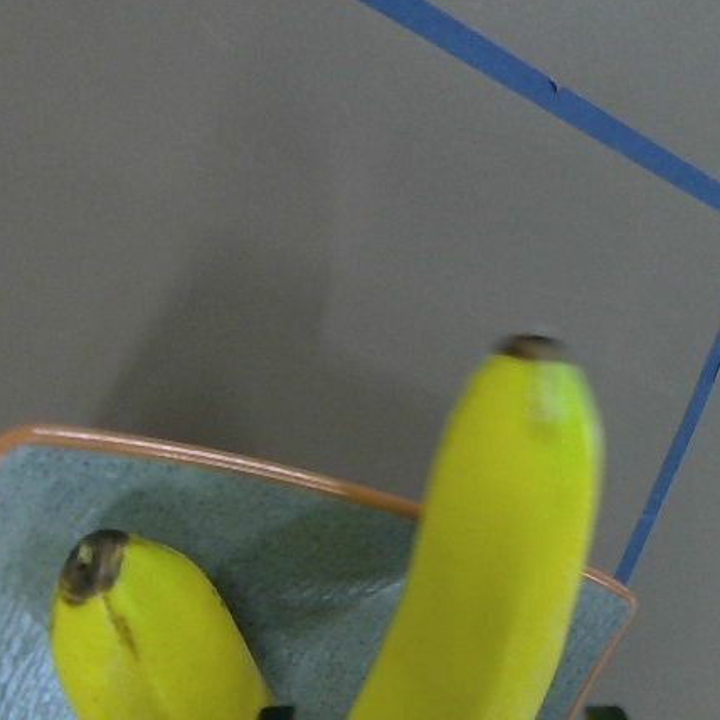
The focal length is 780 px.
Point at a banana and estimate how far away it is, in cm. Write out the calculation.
Pixel: (475, 640)
Opposite edges: (421, 520), (581, 573)
Span in pixels = sqrt((581 - 421)^2 + (573 - 520)^2) = 169 px
Real span: about 3.6 cm
Distance from the camera = focal length * real span / span in pixels = 780 * 3.6 / 169 = 16.6 cm
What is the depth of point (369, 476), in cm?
27.9
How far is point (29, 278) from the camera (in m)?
0.21
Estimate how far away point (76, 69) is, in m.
0.20
